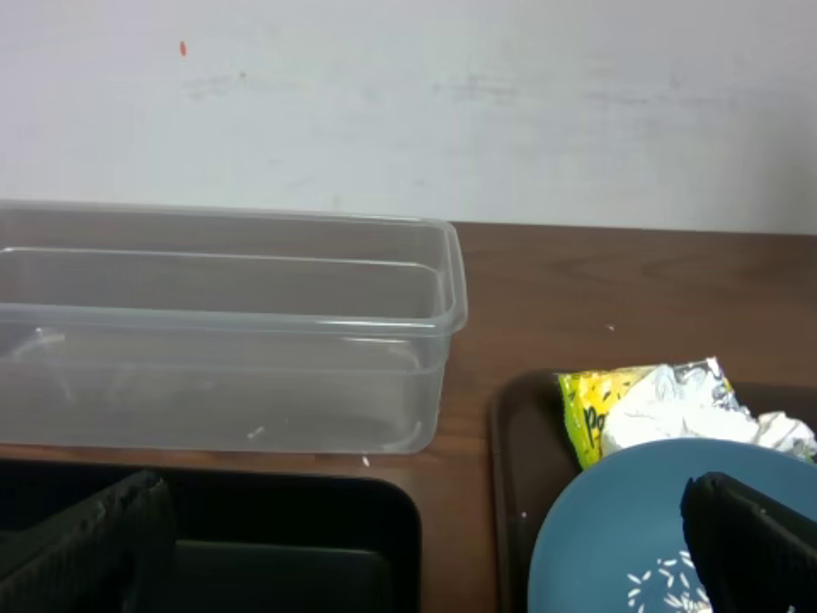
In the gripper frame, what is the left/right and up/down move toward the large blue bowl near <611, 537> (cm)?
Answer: 8.7 cm right and 13.7 cm down
